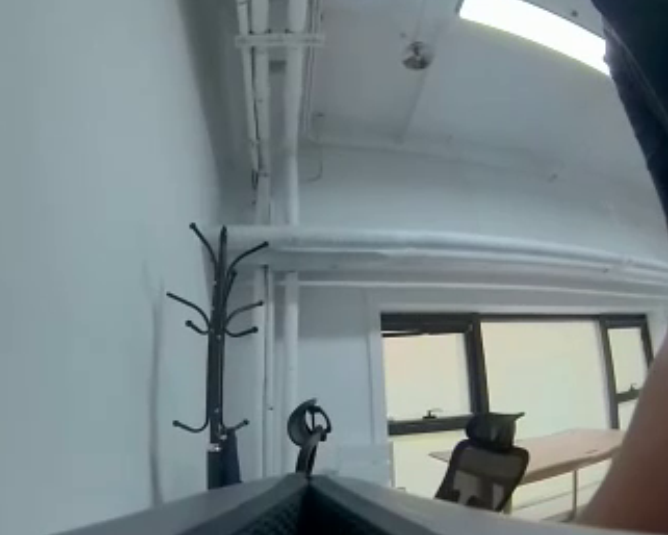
- the coat rack located at (219, 352) camera depth: 3.2 ft
- the spot at (554, 492) distance from viewpoint: 6.8 ft
- the spot at (562, 321) depth estimate: 9.6 ft
- sensor-to-spot at (469, 533) distance: 0.2 ft
- d(the spot at (562, 321), the coat rack located at (219, 352)): 11.3 ft
- 3D distance between the spot at (554, 492) and the spot at (73, 436): 11.2 ft
- line length the spot at (573, 257) to the spot at (469, 533): 9.8 ft
